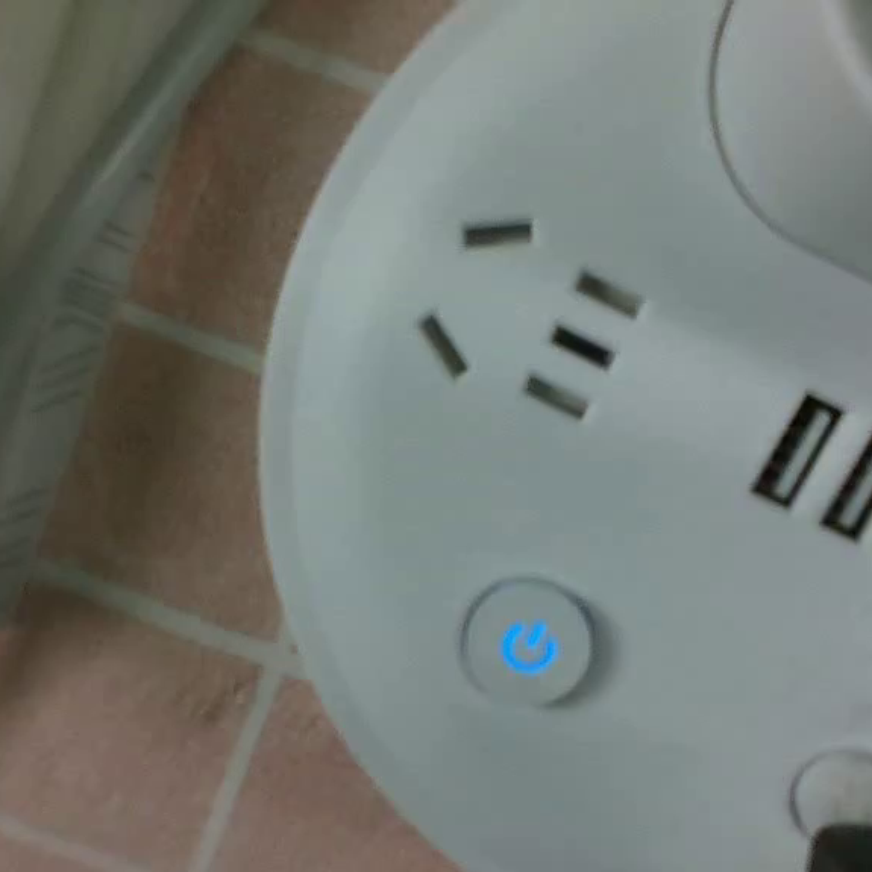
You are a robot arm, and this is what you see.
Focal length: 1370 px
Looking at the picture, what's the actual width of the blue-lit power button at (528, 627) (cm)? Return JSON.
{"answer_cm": 1.5}
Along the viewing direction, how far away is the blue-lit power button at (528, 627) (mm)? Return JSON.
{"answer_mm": 160}
